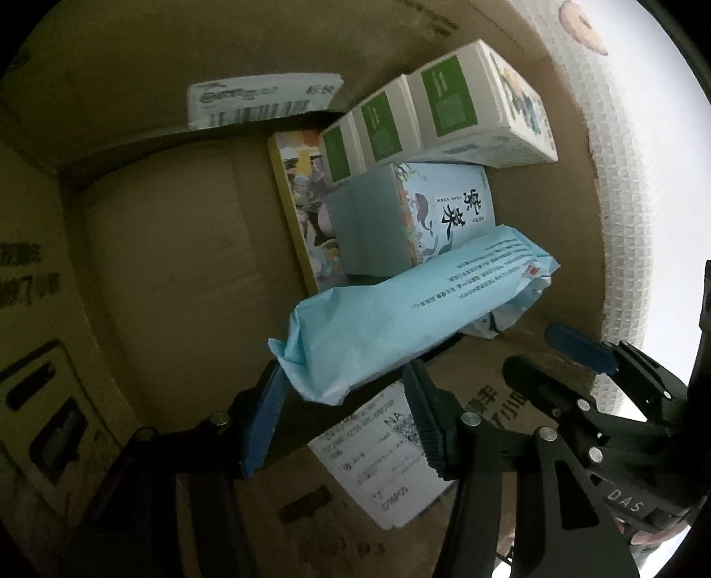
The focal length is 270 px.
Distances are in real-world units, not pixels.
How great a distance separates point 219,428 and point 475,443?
75 mm

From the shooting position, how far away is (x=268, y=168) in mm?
204

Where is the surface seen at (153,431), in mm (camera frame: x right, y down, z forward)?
(-65, 44, 65)

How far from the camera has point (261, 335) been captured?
220 mm

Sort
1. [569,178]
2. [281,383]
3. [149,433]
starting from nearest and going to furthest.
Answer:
[149,433] < [281,383] < [569,178]

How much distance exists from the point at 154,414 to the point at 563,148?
393mm

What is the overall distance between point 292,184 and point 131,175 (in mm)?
138

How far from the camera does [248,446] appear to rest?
0.218 feet

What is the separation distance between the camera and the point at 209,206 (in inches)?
7.08

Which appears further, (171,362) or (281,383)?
(171,362)

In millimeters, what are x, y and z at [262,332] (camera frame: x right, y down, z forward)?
(-74, 28, 220)

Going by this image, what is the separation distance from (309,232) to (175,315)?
12.7 cm

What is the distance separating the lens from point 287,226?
21.8 cm

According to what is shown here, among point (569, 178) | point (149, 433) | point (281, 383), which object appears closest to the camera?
point (149, 433)

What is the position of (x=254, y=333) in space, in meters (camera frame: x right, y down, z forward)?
(-0.080, 0.028, 0.216)

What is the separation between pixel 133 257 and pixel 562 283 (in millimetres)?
344

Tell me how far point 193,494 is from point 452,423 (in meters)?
0.075

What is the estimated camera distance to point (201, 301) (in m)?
0.189

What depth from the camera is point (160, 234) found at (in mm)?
166

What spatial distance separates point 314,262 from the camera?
22.0 centimetres

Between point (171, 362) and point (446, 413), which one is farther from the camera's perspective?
point (171, 362)

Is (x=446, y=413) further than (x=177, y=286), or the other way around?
(x=177, y=286)

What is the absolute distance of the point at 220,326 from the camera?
0.200 meters
